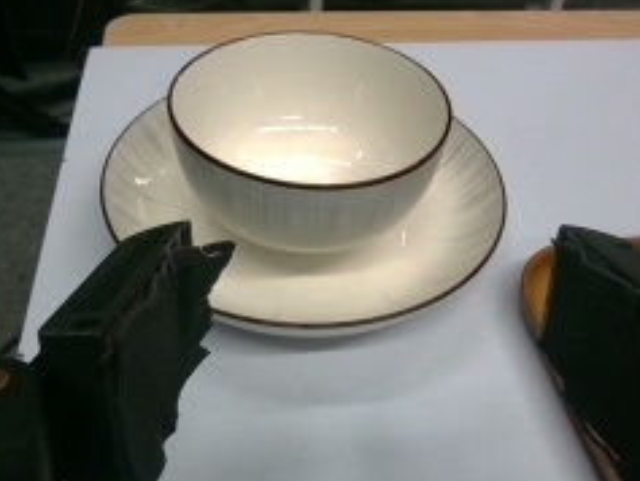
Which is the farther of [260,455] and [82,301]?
[260,455]

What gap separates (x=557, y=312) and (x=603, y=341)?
0.012 m

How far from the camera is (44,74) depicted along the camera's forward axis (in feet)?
4.730

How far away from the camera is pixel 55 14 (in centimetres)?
135.8

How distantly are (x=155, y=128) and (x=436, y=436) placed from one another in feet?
0.643

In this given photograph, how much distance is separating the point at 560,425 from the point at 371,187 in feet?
0.379

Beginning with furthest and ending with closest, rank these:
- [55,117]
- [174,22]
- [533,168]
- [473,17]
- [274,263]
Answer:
[55,117] > [473,17] > [174,22] > [533,168] > [274,263]

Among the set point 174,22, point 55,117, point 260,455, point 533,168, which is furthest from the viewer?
point 55,117

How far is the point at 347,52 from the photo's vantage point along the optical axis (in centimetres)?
28.0

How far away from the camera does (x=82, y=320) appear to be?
0.234 ft

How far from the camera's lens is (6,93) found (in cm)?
124.8

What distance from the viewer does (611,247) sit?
0.299 ft

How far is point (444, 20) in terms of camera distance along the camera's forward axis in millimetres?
503

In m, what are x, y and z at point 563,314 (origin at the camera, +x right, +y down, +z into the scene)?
(0.039, 0.012, 0.095)

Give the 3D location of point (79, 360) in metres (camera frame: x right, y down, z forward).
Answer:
(-0.028, 0.014, 0.068)

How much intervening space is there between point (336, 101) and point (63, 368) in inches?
9.73

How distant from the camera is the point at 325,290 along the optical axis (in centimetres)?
25.0

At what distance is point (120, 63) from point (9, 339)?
2.459 feet

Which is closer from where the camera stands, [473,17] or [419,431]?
[419,431]

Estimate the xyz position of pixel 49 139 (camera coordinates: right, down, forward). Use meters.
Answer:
(-0.614, -0.231, 1.324)

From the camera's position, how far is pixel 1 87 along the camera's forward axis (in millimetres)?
1248
